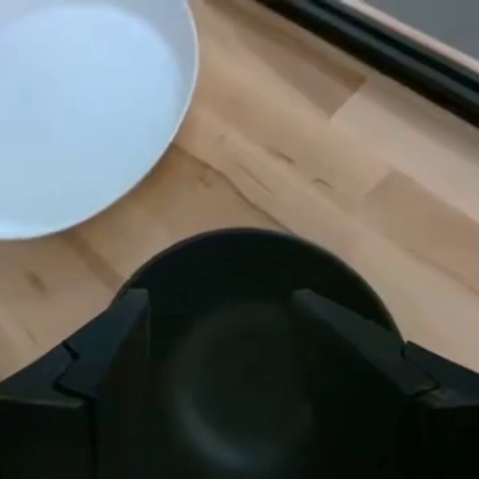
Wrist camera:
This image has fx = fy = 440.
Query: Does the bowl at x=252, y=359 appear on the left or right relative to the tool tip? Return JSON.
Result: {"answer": "right"}
